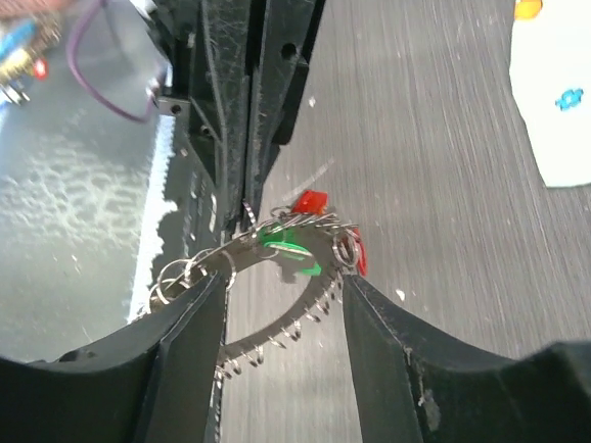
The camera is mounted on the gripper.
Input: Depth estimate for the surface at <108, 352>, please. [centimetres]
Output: Its depth is about 7.5 cm.
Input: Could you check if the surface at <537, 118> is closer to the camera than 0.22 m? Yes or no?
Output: No.
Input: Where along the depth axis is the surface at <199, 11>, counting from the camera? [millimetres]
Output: I'd estimate 182 mm.
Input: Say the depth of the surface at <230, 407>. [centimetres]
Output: I'd say 40.9 cm.
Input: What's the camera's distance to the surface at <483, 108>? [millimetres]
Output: 465 mm.
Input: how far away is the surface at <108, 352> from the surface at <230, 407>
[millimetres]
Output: Best guess: 375 mm.
